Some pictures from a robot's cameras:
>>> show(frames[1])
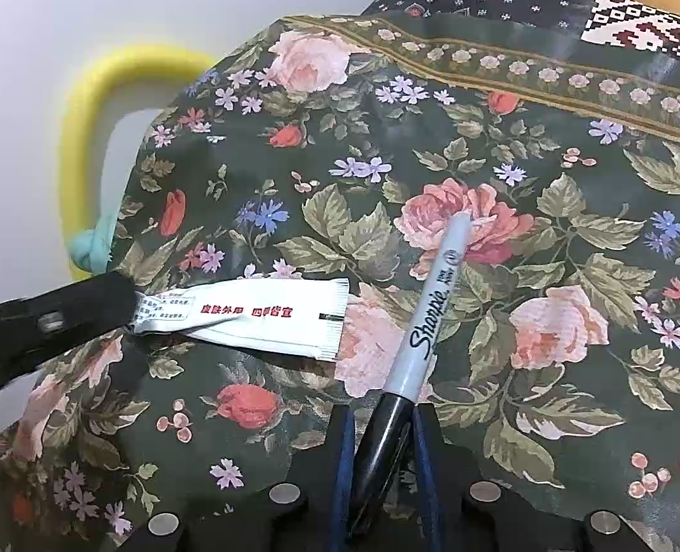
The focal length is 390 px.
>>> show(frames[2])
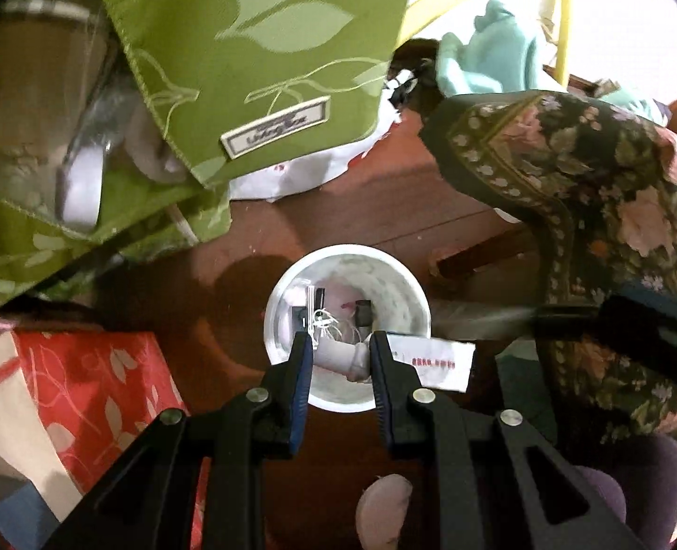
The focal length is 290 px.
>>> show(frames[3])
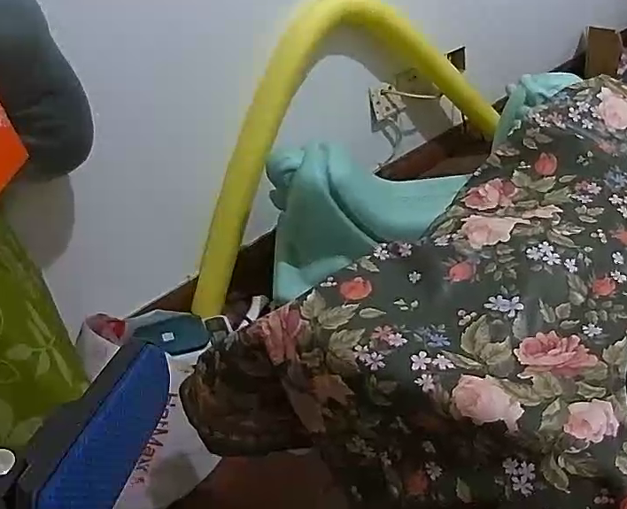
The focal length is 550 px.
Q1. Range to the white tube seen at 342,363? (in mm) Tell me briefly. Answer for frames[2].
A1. I'd say 110 mm.

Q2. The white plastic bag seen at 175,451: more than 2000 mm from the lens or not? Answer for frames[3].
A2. No

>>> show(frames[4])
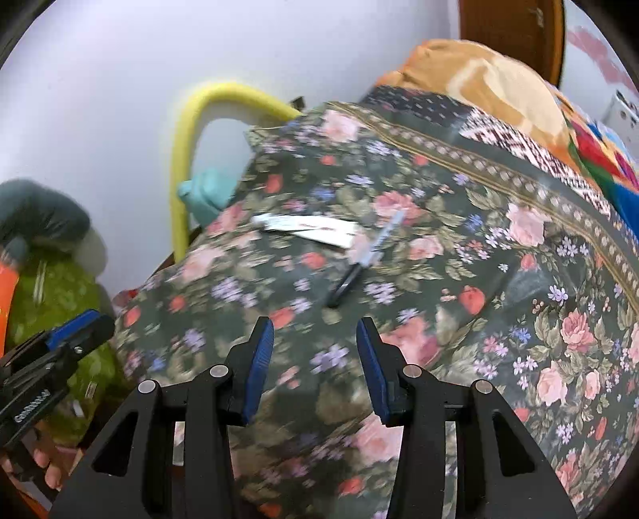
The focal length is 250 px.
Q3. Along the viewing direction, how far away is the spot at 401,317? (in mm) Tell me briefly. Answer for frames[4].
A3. Its depth is about 179 mm.

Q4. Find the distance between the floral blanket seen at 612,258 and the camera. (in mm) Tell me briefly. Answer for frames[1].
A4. Around 120 mm.

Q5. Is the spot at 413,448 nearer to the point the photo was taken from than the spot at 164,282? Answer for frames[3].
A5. Yes

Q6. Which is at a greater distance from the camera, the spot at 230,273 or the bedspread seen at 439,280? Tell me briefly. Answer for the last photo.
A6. It would be the spot at 230,273.

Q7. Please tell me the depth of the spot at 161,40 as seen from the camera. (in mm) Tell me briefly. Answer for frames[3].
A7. It's about 829 mm away.

